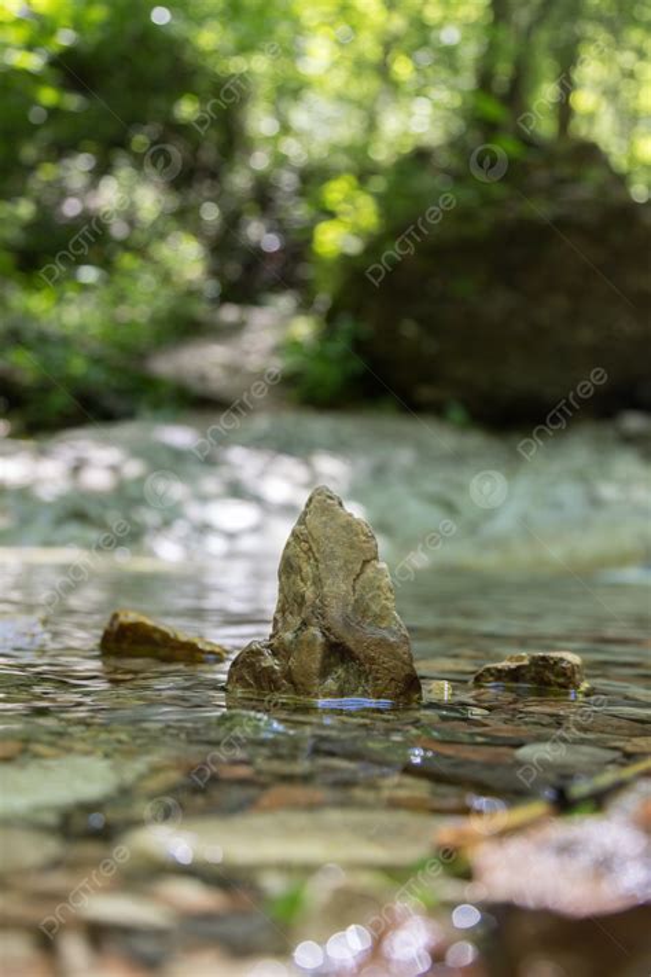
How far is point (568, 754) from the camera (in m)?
1.787
